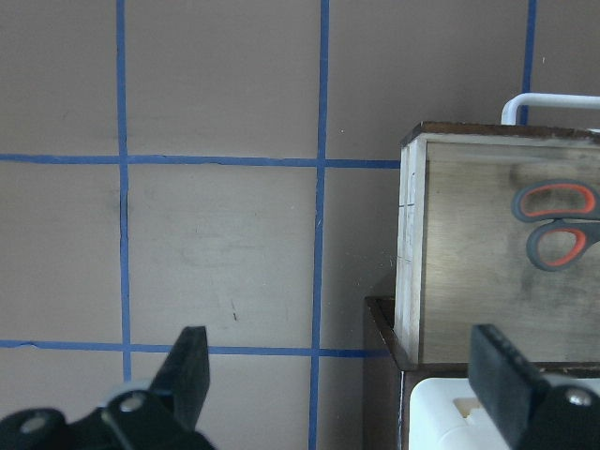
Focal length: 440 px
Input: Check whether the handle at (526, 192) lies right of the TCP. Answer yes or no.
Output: Yes
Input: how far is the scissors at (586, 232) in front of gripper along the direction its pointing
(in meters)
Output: About 0.260 m
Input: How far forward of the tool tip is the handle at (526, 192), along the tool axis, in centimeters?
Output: About 26.7 cm
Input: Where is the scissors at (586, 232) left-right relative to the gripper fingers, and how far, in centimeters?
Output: Right 24.6 cm
